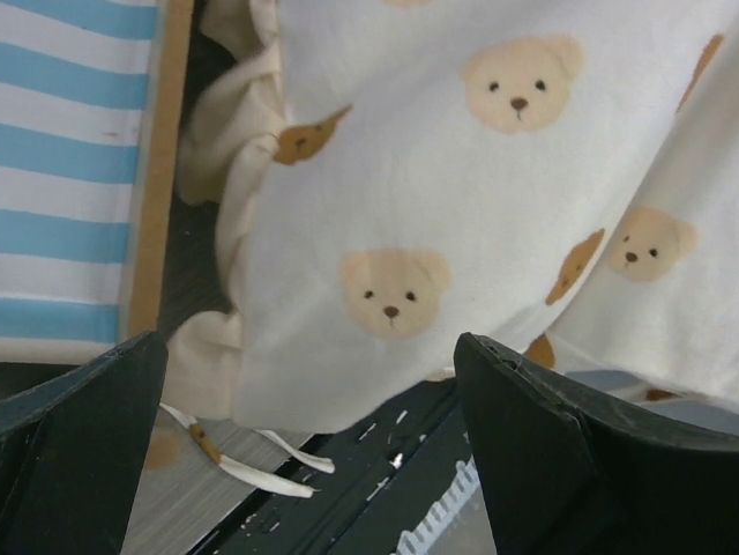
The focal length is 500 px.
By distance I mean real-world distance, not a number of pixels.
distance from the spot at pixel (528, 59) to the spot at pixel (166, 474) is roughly 0.306 m
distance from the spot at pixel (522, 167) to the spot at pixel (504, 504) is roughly 0.112 m
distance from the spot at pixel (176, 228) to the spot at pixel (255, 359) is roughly 0.185 m
